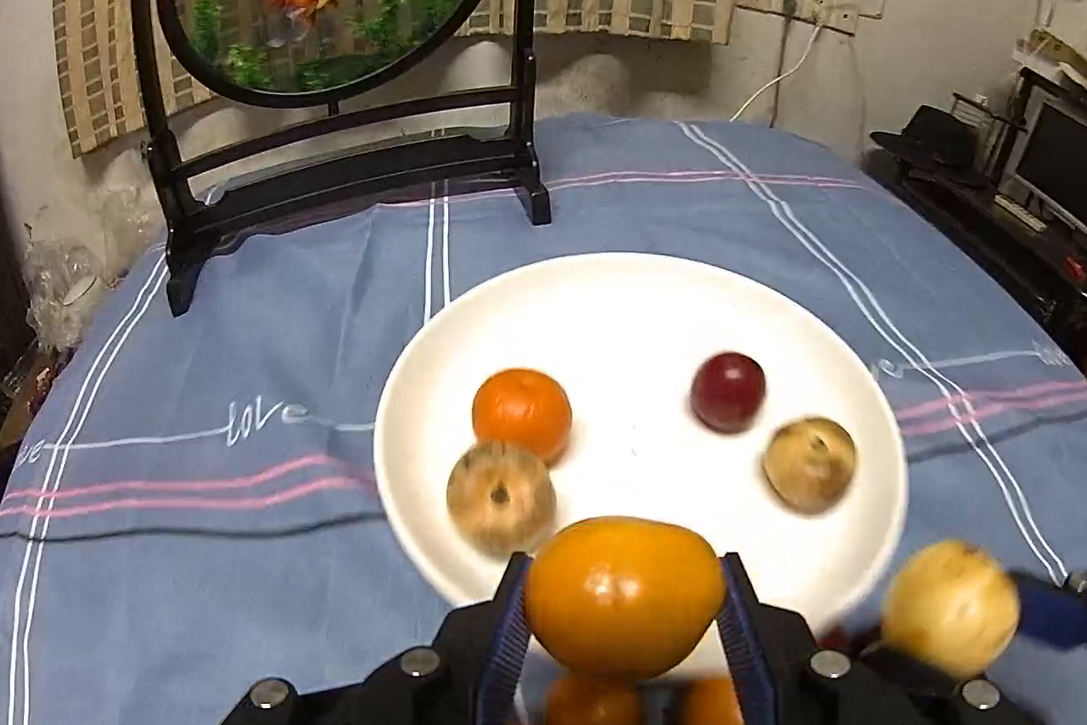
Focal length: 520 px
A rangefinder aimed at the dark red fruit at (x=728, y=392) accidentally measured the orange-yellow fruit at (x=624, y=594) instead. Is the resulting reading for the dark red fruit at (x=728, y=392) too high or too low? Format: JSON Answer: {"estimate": "too low"}
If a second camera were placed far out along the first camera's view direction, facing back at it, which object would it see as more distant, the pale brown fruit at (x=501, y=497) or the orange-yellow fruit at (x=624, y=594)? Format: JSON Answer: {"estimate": "the orange-yellow fruit"}
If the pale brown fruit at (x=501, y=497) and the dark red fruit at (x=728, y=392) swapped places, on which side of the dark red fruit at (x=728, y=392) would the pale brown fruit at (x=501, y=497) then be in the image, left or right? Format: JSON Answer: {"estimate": "right"}
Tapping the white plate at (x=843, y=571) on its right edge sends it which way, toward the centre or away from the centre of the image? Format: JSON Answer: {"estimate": "toward the centre"}
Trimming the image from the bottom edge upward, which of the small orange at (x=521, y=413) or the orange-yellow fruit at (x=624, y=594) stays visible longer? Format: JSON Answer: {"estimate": "the small orange"}
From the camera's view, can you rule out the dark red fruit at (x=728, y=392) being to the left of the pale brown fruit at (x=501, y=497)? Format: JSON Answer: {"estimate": "yes"}
